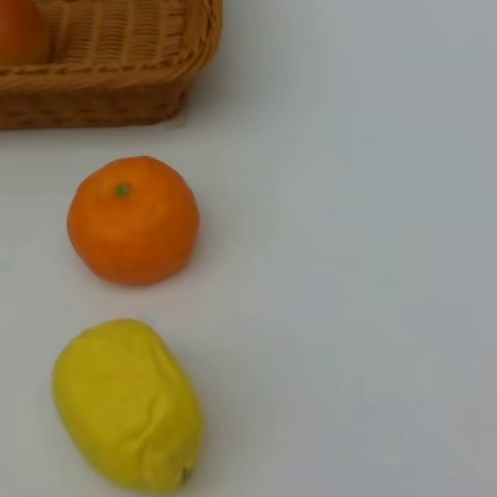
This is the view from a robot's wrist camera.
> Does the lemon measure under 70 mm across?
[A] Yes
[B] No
[A]
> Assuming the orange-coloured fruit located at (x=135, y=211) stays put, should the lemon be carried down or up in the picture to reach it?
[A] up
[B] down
[A]
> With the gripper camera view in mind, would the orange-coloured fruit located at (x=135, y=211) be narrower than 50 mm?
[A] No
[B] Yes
[A]
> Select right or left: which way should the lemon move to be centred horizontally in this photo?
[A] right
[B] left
[A]
